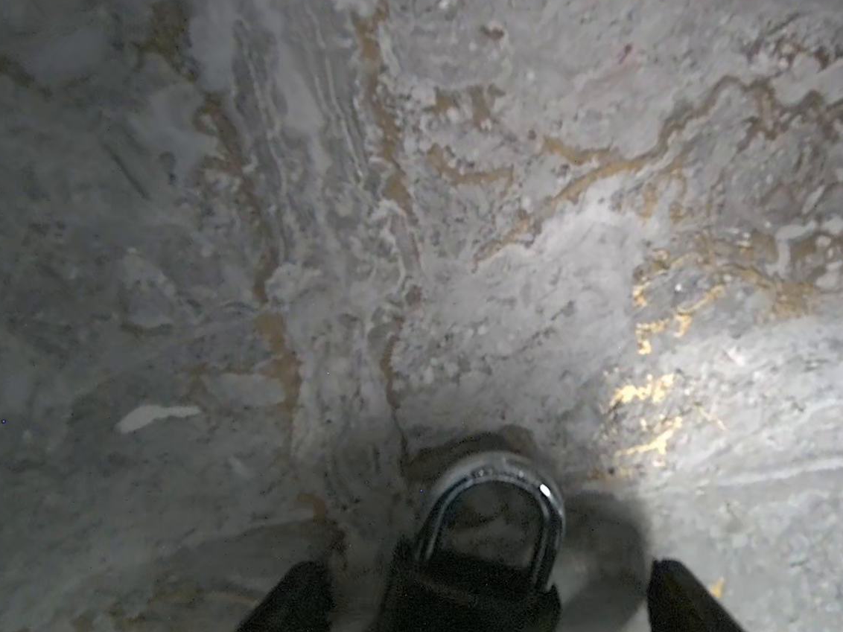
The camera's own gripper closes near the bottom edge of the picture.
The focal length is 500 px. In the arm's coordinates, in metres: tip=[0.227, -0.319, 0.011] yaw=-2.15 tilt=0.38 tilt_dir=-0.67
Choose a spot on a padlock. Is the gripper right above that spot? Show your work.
Padlock: at (466, 624)
Going straight down, the gripper lands at: (487, 601)
Offset right in the picture: about -0.003 m
Offset up in the picture: about 0.001 m
Picture right, in the arm's axes = (cos(yaw), sin(yaw)) = (cos(-2.15), sin(-2.15)) = (-0.547, -0.837)
Picture up, in the arm's axes = (-sin(yaw), cos(yaw)) = (0.837, -0.547)
Move = offset right * picture right + offset up * picture up = -0.003 * (-0.547, -0.837) + 0.001 * (0.837, -0.547) = (0.002, 0.002) m
Goal = tip + move = (0.227, -0.319) + (0.002, 0.002) = (0.229, -0.317) m
Length of the move = sqrt(0.002^2 + 0.002^2) = 0.003 m
Lined up (within 0.02 m)? 0.003 < 0.02, so yes
